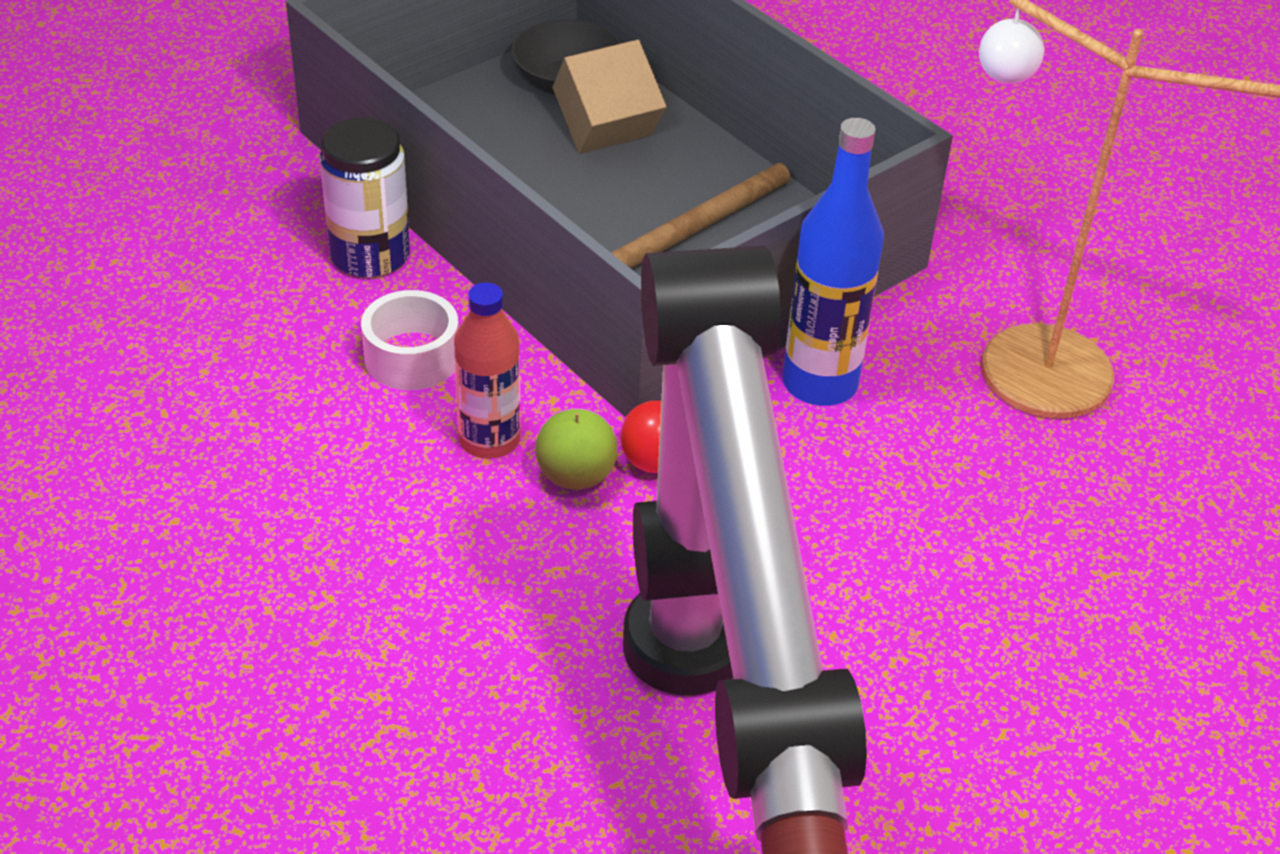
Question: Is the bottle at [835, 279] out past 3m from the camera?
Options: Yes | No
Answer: No

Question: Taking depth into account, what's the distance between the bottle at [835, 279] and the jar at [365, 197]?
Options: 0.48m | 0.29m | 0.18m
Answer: 0.48m

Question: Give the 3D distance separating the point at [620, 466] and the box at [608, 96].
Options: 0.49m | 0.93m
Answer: 0.49m

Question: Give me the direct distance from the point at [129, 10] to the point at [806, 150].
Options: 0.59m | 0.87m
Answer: 0.87m

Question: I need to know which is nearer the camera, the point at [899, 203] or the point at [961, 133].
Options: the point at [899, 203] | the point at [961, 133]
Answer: the point at [899, 203]

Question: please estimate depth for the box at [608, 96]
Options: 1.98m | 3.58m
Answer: 1.98m

